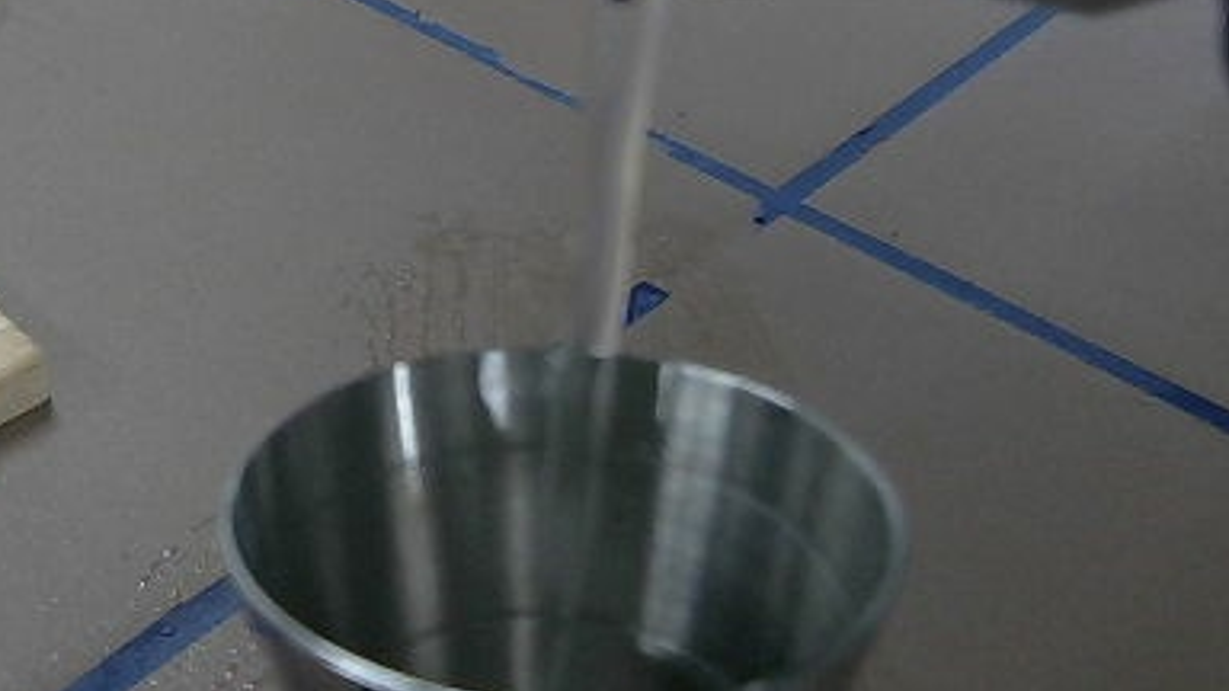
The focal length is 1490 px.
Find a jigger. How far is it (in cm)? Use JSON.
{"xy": [568, 593], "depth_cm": 14.0}
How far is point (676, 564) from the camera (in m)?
0.136
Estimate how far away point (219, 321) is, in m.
0.446
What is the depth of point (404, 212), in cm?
49.7
